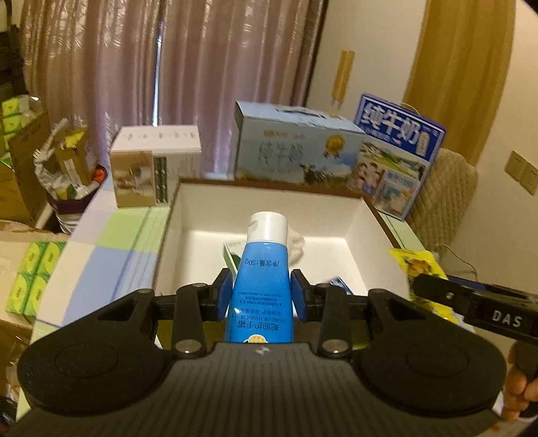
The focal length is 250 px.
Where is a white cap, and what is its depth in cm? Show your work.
Location: (266, 225)
Endpoints: (248, 226), (288, 229)
Apparent size = √((288 - 248)² + (229 - 226)²) = 40 px
Physical size ≈ 2.6 cm
Depth = focal length × physical size / apparent size = 250 × 2.6 / 40 = 16.2 cm
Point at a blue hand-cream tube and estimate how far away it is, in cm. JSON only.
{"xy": [260, 311], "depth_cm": 12.0}
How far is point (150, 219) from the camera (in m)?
0.469
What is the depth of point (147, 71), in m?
1.061
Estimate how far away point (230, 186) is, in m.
0.414
